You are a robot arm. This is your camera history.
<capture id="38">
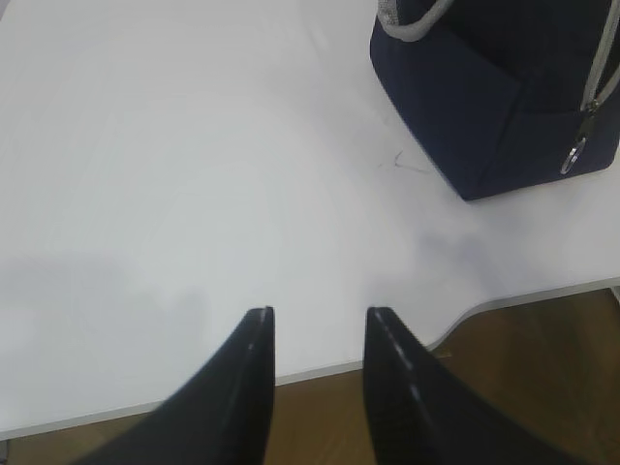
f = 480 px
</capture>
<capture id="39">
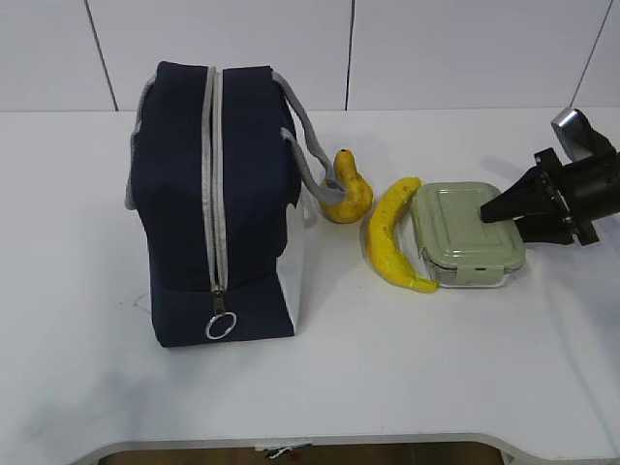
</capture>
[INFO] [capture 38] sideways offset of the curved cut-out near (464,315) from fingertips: 0.110 m right
